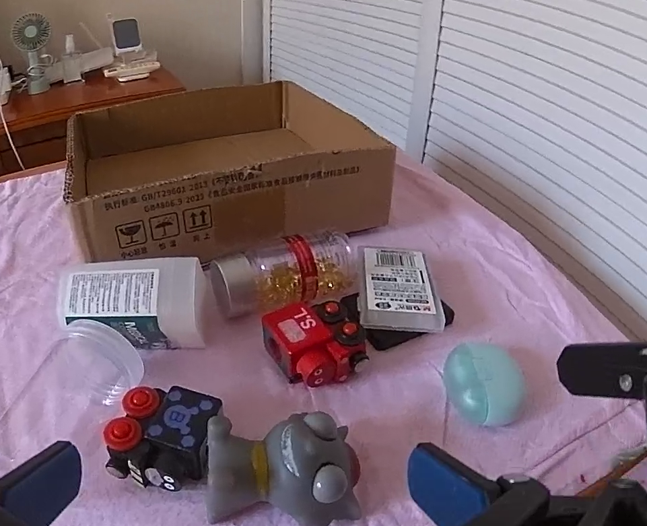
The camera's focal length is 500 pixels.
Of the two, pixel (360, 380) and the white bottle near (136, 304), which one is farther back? pixel (360, 380)
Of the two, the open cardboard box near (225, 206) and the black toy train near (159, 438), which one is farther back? the open cardboard box
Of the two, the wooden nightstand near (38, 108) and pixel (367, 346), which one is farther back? the wooden nightstand near (38, 108)
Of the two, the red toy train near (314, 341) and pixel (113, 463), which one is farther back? the red toy train near (314, 341)
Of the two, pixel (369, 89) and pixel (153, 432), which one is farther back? pixel (369, 89)
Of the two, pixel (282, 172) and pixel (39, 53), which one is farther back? pixel (39, 53)
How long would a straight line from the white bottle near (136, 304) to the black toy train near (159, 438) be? approximately 7.7 centimetres
